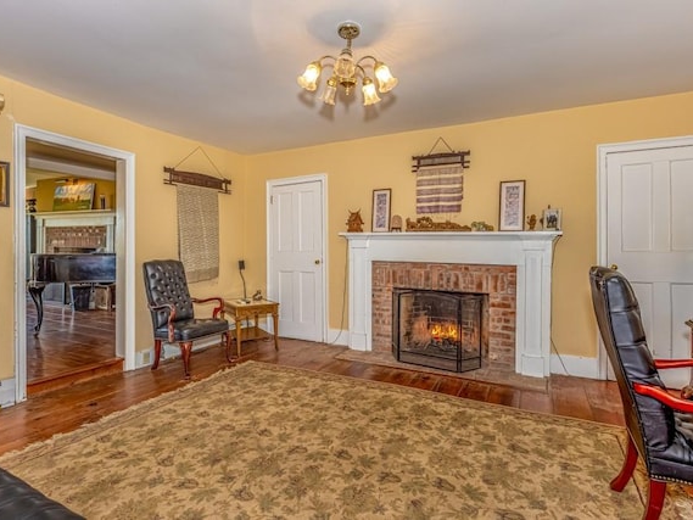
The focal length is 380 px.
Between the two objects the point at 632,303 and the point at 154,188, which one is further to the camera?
the point at 154,188

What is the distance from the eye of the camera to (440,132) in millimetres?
4196

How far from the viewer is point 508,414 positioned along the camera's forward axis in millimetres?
2791

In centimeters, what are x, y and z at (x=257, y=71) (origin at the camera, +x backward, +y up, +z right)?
(-282, 139, -66)

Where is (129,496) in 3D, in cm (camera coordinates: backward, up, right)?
(-187, -116, -106)

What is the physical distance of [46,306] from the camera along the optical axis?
7.68 meters

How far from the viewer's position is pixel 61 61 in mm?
2684

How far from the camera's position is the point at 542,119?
12.3 ft

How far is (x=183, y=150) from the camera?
4557mm

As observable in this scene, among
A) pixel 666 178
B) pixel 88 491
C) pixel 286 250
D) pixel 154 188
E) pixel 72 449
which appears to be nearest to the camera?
pixel 88 491

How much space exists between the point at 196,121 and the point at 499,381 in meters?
3.93

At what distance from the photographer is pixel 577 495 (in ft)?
6.23

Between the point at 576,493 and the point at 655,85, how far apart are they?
3.13 m

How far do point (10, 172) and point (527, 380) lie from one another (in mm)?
4702

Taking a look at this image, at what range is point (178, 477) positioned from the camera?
79.4 inches

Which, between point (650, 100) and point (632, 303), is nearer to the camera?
point (632, 303)

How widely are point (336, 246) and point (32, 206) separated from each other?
7551 mm

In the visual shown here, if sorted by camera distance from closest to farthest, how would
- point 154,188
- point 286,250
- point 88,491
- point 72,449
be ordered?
point 88,491
point 72,449
point 154,188
point 286,250

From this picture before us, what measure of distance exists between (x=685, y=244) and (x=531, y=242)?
1.18 m

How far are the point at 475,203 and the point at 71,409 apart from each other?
13.3 feet

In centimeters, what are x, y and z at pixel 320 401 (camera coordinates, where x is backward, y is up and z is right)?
(-304, -112, -20)

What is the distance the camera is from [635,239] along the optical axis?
3.43 meters

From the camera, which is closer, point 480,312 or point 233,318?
point 480,312
